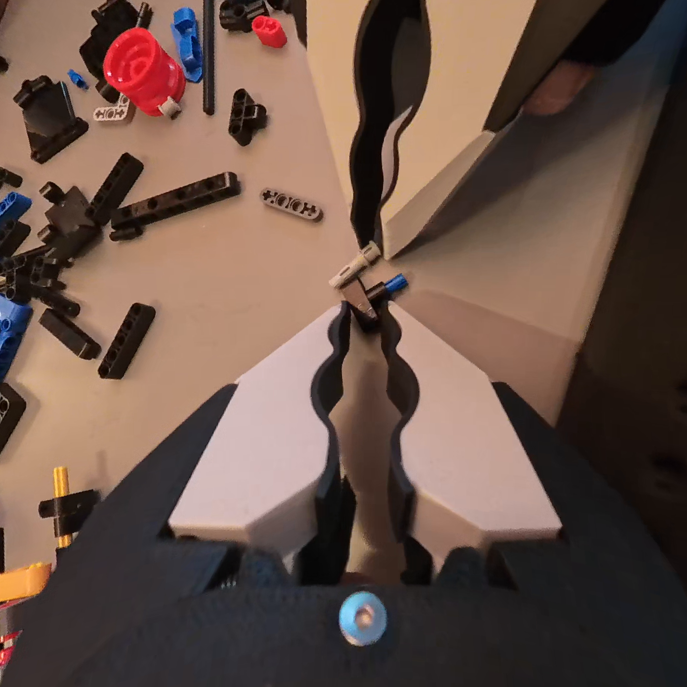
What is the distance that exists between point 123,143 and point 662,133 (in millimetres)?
243

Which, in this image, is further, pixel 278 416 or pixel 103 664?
pixel 278 416

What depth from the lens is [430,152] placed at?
4.21 inches

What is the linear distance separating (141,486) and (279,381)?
3.6 cm

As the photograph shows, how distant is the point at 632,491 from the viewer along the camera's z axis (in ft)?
0.333

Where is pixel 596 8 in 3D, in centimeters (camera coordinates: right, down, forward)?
(4.7, -6.2, 7.1)

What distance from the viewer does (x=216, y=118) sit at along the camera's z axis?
0.650ft

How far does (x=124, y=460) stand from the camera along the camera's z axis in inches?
7.35

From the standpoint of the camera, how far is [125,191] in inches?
8.23

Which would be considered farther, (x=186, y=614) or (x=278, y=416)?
(x=278, y=416)

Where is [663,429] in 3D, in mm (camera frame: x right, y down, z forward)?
(88, 24, 101)

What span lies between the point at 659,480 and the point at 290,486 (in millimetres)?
100

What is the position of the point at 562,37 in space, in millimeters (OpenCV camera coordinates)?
(44, -61, 76)

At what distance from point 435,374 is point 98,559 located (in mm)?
74

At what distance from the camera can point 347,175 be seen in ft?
0.428

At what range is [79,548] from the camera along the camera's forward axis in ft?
0.207

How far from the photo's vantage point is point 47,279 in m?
0.210

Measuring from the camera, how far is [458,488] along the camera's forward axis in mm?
68

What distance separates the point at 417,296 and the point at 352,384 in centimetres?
4.3

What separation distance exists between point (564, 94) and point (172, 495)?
0.135m
